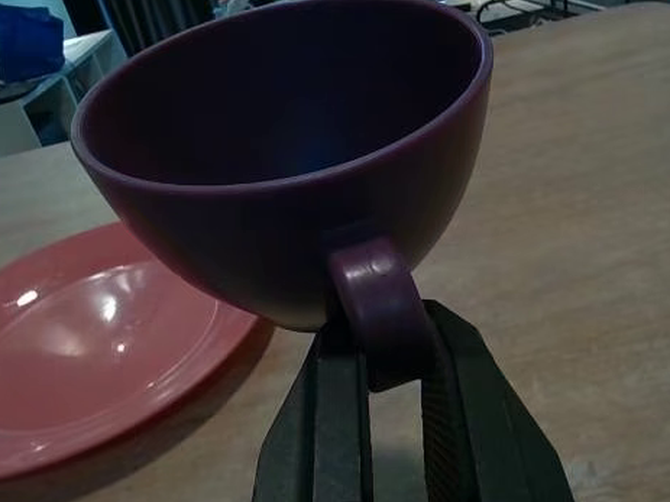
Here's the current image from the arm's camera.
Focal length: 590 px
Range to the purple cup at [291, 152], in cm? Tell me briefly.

I'd say 16.7 centimetres.

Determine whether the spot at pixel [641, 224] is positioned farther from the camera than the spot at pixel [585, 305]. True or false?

true

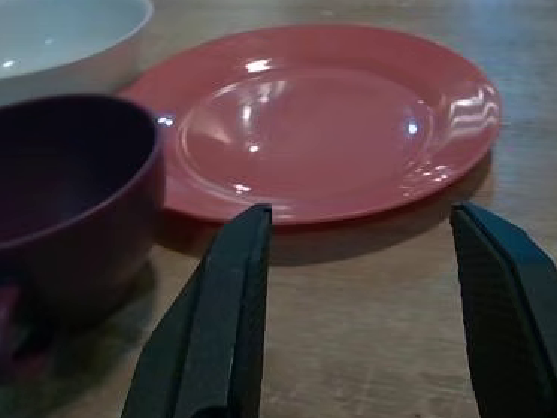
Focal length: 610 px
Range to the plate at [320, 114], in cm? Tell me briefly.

I'd say 32.5 centimetres.

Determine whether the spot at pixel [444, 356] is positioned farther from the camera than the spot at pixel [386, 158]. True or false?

false

